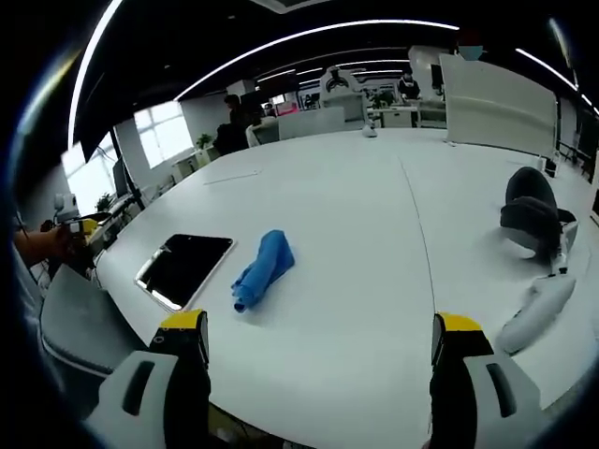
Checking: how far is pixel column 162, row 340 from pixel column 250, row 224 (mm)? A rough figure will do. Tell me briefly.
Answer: Roughly 304 mm in a straight line.
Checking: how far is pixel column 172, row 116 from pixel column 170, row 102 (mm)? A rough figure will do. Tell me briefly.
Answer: Roughly 480 mm in a straight line.
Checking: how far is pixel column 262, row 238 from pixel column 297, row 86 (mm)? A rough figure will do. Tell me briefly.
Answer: Roughly 2881 mm in a straight line.
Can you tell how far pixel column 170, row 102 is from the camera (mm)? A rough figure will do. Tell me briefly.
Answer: Roughly 3598 mm.
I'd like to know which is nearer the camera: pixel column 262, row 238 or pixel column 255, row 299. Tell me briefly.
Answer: The nearer one is pixel column 255, row 299.
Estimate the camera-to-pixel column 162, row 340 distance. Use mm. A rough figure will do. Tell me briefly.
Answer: Roughly 61 mm from the viewpoint.
